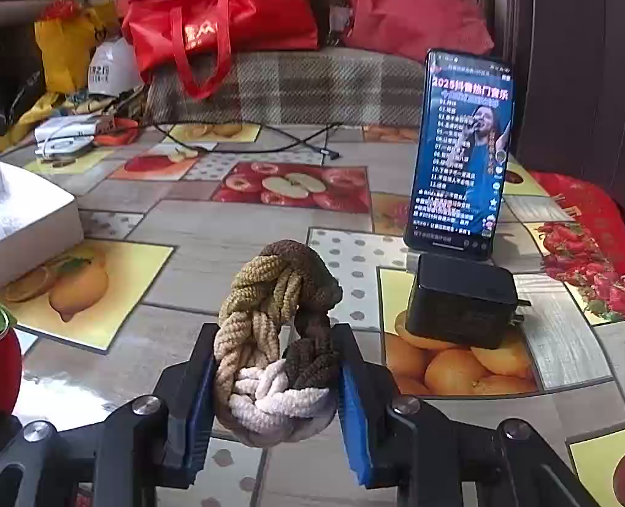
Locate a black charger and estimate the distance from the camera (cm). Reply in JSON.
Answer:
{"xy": [462, 305], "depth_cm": 21.0}

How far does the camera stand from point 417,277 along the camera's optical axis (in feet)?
0.732

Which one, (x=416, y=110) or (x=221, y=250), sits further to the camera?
(x=416, y=110)

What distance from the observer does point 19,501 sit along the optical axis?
0.137 ft

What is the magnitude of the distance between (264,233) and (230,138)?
11.36 inches

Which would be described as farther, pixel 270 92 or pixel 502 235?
pixel 270 92

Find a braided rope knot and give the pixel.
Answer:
(275, 342)

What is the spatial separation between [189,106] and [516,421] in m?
0.794

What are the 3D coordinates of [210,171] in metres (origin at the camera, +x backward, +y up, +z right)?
(-0.442, 0.099, -0.124)

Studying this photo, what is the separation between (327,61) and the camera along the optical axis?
0.645m

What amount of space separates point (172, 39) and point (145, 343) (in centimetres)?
65.4

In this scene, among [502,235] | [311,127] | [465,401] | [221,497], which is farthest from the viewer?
[311,127]

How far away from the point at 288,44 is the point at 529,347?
674 millimetres

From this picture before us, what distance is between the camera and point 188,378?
0.088 metres

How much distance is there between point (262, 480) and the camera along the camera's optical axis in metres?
0.145

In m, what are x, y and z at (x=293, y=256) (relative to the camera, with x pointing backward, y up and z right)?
(-0.117, -0.001, -0.006)

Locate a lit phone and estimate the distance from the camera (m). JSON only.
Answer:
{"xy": [462, 152], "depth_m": 0.270}

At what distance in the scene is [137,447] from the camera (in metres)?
0.063

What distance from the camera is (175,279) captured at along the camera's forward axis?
26.3 cm

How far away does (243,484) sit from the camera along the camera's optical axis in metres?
0.142
